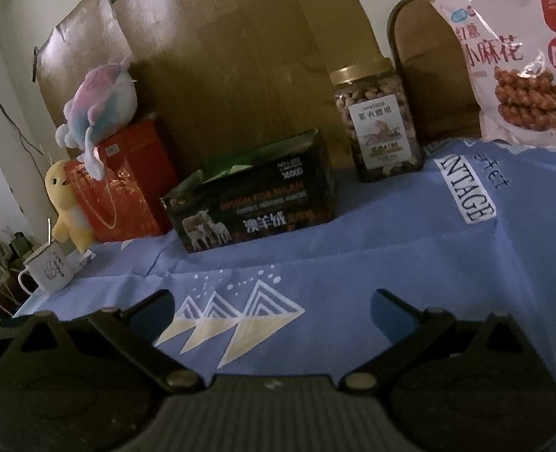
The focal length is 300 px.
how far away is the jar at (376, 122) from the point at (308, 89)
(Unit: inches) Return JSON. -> {"result_in": 5.8}
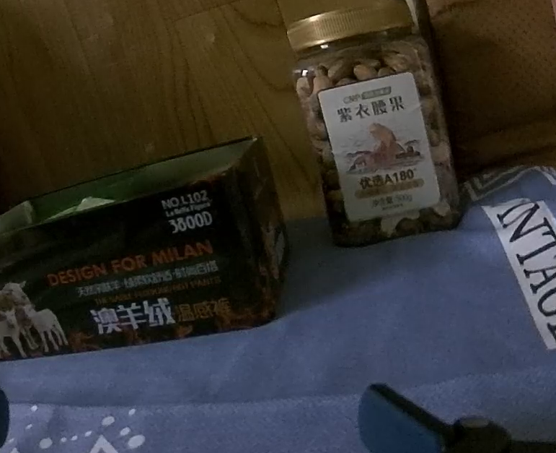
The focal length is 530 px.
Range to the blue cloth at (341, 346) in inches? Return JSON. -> {"result_in": 9.6}
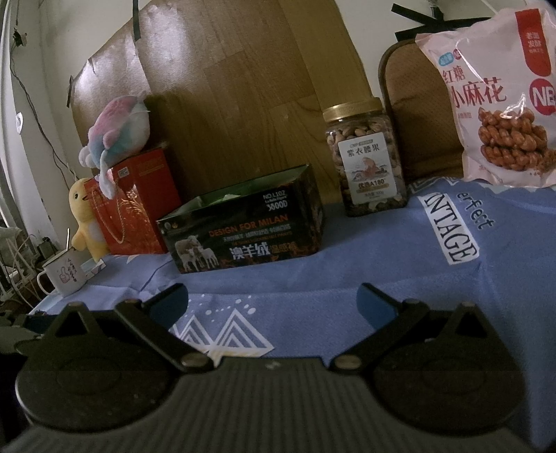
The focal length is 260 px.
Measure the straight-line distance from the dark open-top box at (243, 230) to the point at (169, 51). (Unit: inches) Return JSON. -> {"result_in": 16.3}
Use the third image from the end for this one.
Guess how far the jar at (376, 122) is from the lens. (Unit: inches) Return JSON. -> {"result_in": 13.6}
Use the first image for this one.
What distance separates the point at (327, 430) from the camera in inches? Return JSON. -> {"result_in": 1.7}
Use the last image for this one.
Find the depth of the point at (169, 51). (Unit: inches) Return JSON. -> {"result_in": 16.2}
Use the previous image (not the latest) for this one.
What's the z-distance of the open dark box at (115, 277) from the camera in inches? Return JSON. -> {"result_in": 11.0}
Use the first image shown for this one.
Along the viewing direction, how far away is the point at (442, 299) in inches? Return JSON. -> {"result_in": 6.7}
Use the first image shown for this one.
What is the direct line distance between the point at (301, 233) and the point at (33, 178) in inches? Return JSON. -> {"result_in": 31.8}
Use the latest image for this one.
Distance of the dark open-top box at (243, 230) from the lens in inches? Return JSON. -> {"result_in": 11.5}
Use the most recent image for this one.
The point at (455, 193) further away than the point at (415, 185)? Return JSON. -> {"result": false}
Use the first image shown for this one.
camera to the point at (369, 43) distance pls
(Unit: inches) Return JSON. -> {"result_in": 14.7}
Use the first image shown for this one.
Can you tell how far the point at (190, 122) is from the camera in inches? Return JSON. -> {"result_in": 20.3}
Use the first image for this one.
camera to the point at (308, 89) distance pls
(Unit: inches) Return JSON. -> {"result_in": 17.2}
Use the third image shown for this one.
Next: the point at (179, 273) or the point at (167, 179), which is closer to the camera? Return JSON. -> {"result": "point at (179, 273)"}
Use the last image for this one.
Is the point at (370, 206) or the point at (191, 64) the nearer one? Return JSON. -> {"result": "point at (370, 206)"}
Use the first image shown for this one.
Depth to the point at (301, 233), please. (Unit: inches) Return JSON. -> {"result_in": 12.6}
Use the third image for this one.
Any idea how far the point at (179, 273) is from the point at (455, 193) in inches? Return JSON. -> {"result_in": 14.7}
